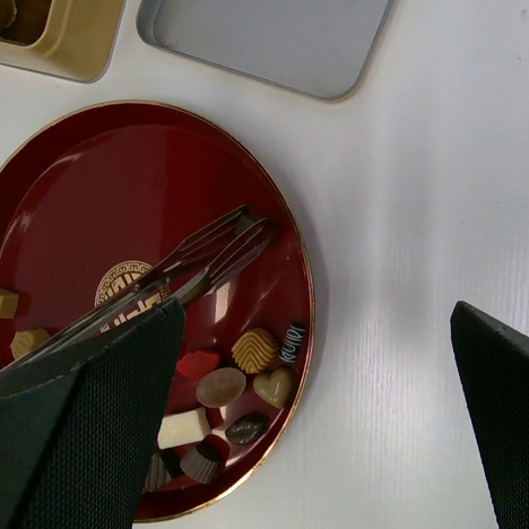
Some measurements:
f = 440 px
Compute the depth of the glossy plate in camera coordinates. Answer in cm. 35.1 centimetres
Looking at the picture, what's the actual width of the chocolate at (250, 426) in cm? 1.8 centimetres
Longest side of the chocolate at (250, 426) — how long in cm? 2.7 centimetres
